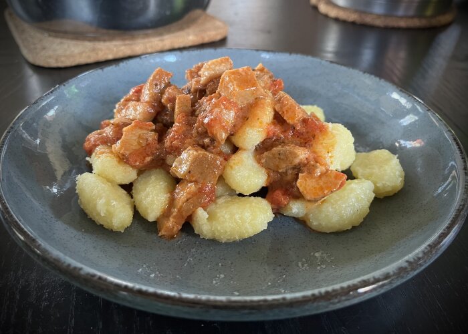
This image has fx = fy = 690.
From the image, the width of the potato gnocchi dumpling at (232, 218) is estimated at 0.8 in.
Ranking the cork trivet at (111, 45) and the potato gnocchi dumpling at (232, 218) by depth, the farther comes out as the cork trivet.
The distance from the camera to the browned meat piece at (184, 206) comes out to 12.4 in.
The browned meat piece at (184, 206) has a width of 0.5 in.
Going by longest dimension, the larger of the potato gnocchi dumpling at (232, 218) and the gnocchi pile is the gnocchi pile.
